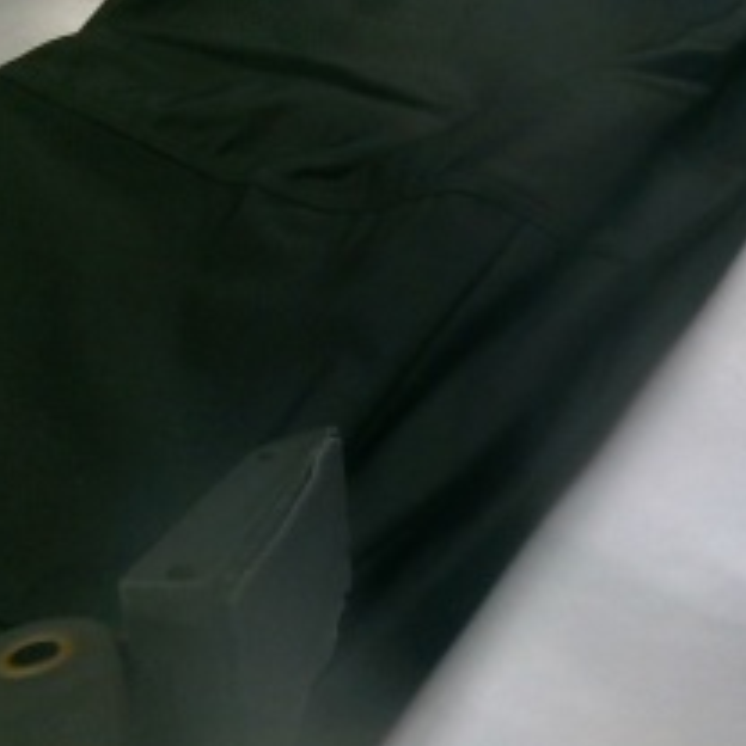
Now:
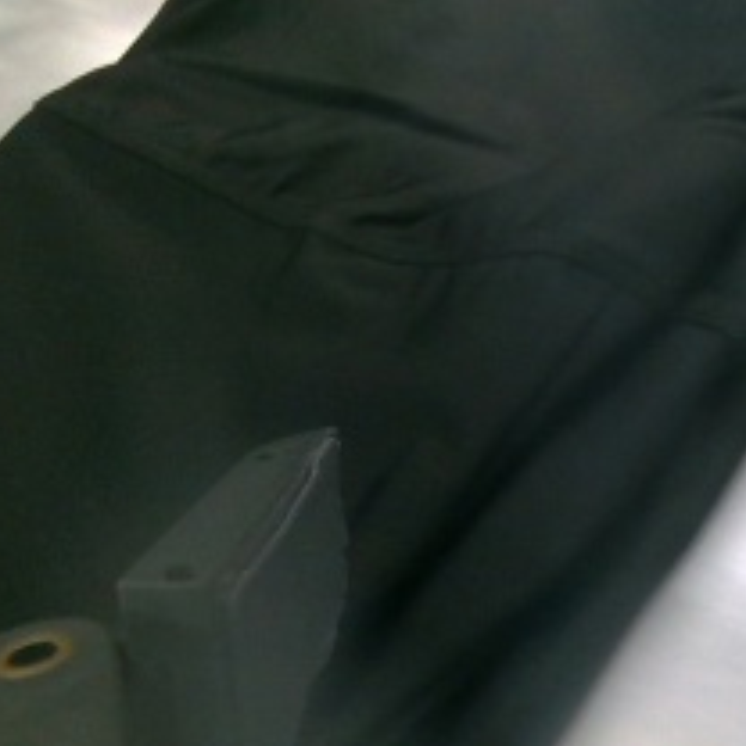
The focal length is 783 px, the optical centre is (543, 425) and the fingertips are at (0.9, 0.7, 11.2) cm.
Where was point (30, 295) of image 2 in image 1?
out of view
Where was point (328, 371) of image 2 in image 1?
[262, 309]
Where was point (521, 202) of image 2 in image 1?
[441, 151]
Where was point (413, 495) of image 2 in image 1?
[335, 413]
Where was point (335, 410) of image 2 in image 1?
[264, 341]
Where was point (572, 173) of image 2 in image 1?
[494, 128]
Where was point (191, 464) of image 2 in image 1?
[136, 395]
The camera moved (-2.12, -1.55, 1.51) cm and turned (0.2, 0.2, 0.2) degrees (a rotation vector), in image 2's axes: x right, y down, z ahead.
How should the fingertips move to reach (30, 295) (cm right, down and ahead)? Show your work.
In image 1: out of view, so can't triangulate
Depth by eye: about 19.0 cm
Right of the camera: about -12.6 cm
Down from the camera: about -3.2 cm
Offset = (right, down, depth) - fingertips = (-12.6, -3.2, 19.0) - (0.9, 0.7, 11.2) = (-13.5, -3.9, 7.8) cm
Between the fingers? no
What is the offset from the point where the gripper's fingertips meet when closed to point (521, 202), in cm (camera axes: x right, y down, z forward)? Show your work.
In image 1: (441, 151)
Lens distortion: small
Without the rotation = (441, 151) rotated by (-0.2, -0.2, -0.2) degrees = (437, 154)
Shift in x = 437 - 521 = -84 px
Pixels from centre = 437 - 543 = -106 px
Depth = (focal length * move right - pixels from centre * move ahead) / shift = (783 * (-2.12) - (-106) * 1.51) / (-84) = (-1659.96 - (-160.06)) / (-84) = -1499.9 / (-84) = 17.9 cm
Right of the camera = (x - centre x) * depth / focal length = (521 - 543) * 17.9 / 783 = -0.5 cm
Down from the camera = (y - centre y) * depth / focal length = (202 - 425) * 17.9 / 783 = -5.1 cm
Offset = (right, down, depth) - fingertips = (-0.5, -5.1, 17.9) - (0.9, 0.7, 11.2) = (-1.4, -5.8, 6.7) cm
Between the fingers? no
